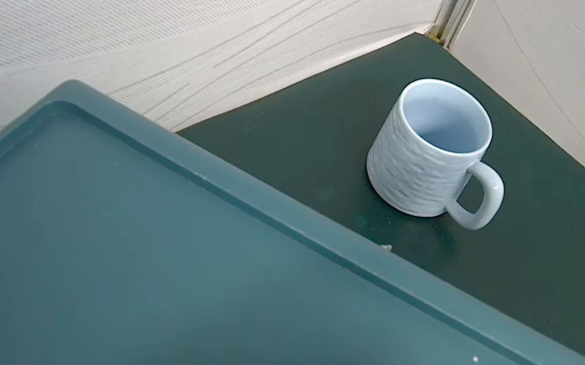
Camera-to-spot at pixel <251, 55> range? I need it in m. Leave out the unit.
0.449
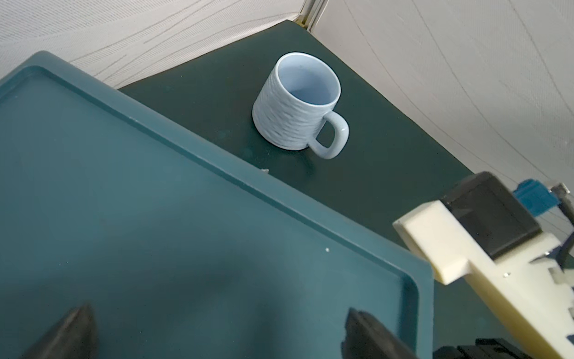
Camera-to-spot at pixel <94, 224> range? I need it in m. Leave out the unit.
0.102
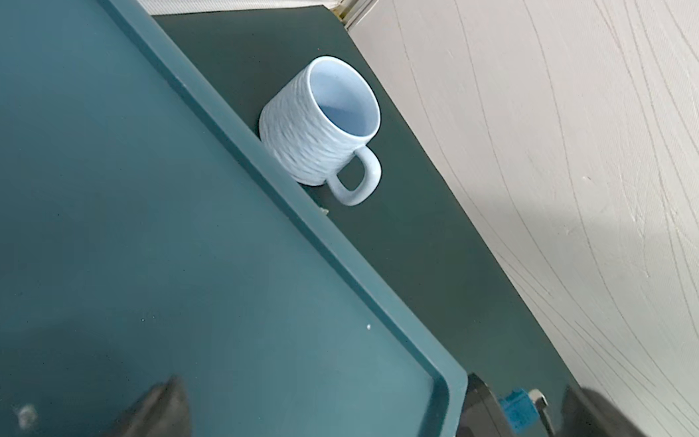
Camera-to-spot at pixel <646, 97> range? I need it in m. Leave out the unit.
0.496
